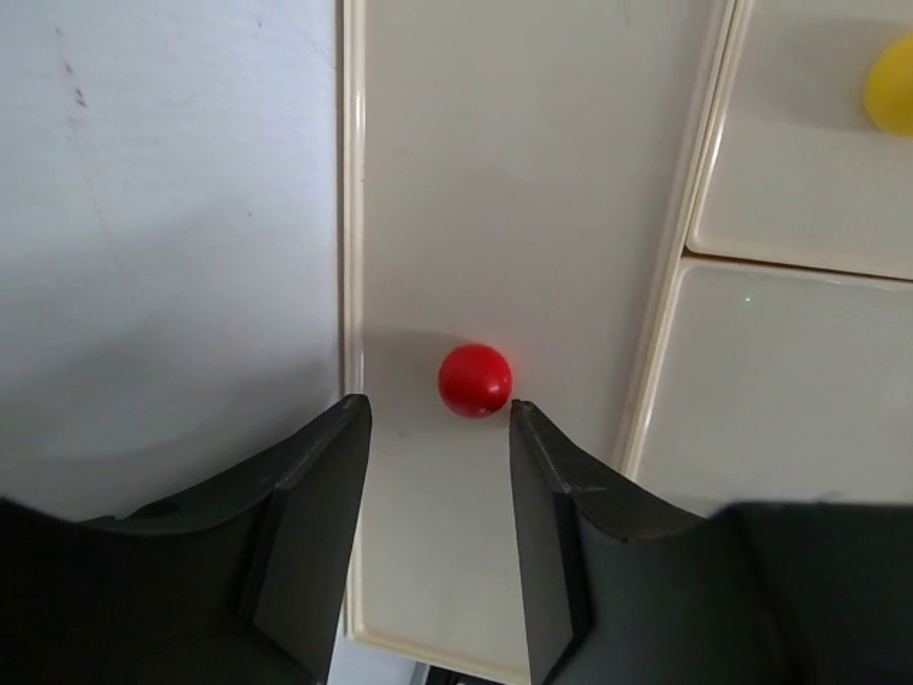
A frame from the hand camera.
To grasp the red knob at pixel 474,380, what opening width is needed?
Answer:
It measures about 20 mm.
